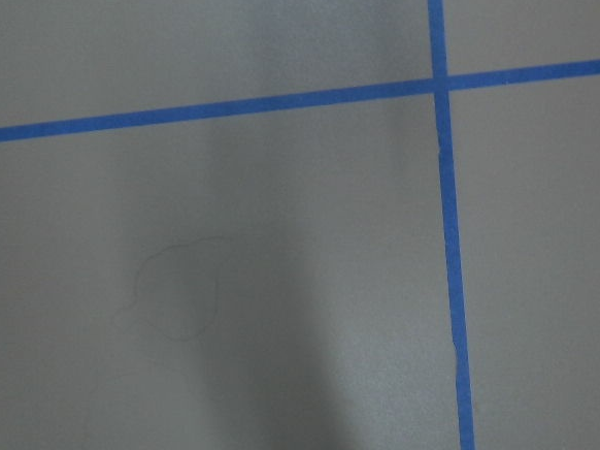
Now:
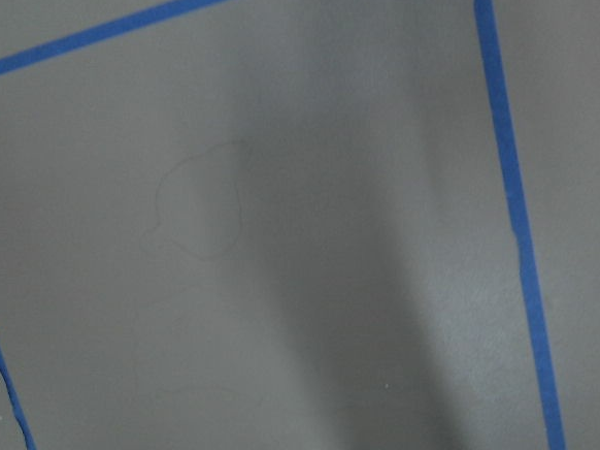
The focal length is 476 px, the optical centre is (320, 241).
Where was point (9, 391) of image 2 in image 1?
out of view
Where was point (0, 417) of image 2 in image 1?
out of view
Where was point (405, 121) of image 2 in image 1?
[296, 332]
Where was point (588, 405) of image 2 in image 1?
out of view
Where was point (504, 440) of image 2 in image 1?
out of view
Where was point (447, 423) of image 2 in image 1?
out of view
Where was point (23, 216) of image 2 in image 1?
out of view
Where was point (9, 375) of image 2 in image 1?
out of view
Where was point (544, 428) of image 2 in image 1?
out of view
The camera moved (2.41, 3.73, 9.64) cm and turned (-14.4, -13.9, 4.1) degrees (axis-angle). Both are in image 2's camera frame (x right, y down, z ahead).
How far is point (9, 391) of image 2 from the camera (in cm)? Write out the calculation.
Same point in image 1: out of view, so can't triangulate
Depth by eye ≈ 35.8 cm
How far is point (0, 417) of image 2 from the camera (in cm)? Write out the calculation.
Same point in image 1: out of view, so can't triangulate
Depth by eye ≈ 35.4 cm
